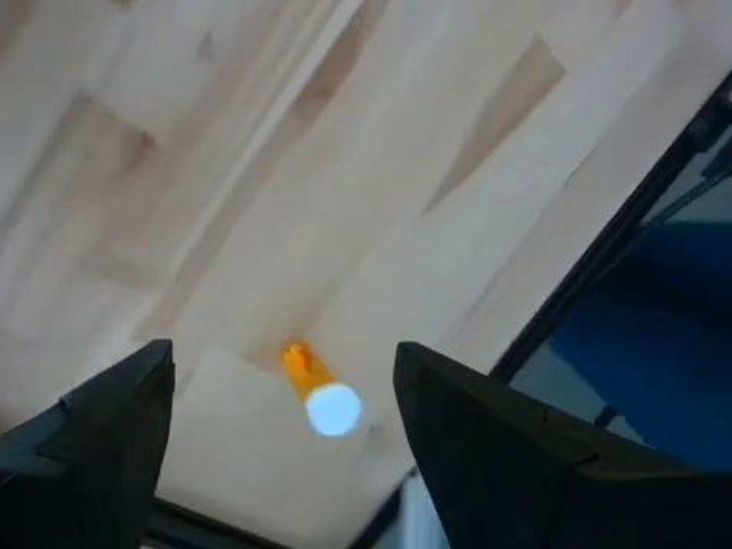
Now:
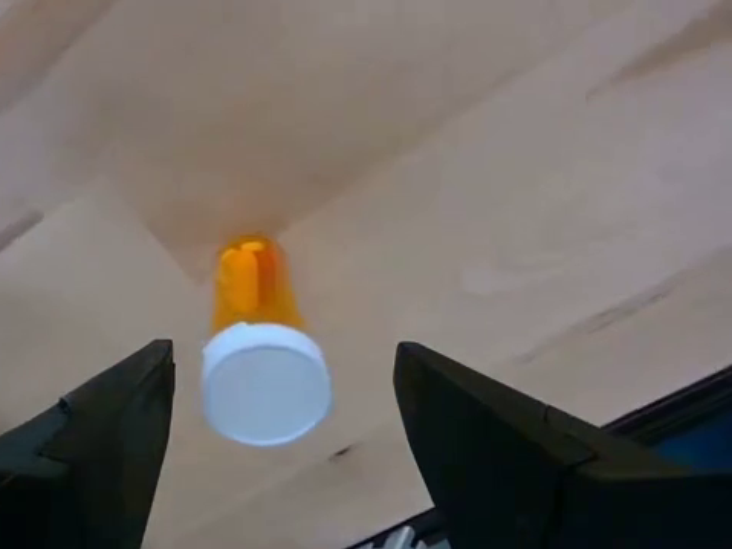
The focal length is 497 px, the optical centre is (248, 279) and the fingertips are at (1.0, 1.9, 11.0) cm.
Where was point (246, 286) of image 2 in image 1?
[300, 369]
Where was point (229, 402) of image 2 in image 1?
[323, 423]
